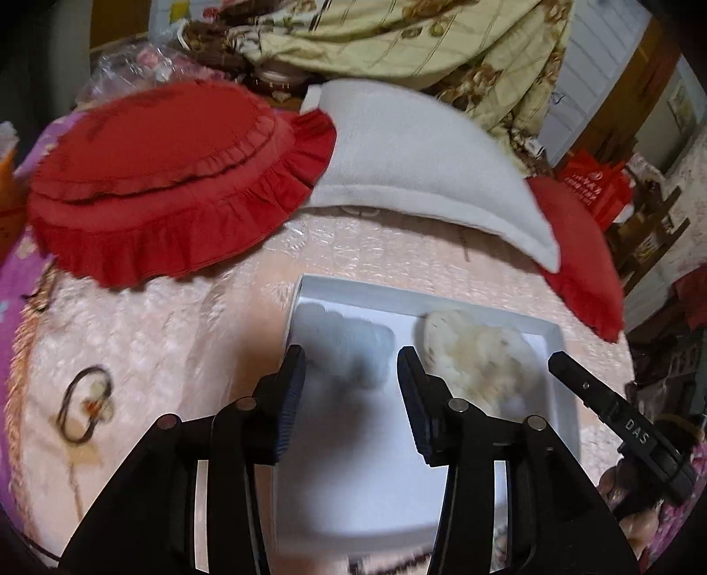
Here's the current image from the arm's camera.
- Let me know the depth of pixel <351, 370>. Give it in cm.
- approx. 19.3 cm
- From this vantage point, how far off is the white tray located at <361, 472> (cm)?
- approx. 17.3 cm
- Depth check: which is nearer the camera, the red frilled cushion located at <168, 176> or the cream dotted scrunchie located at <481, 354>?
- the red frilled cushion
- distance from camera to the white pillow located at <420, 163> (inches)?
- approx. 10.4 in
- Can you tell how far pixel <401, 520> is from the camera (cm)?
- approx. 15.6 cm
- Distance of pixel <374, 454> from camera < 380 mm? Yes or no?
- yes
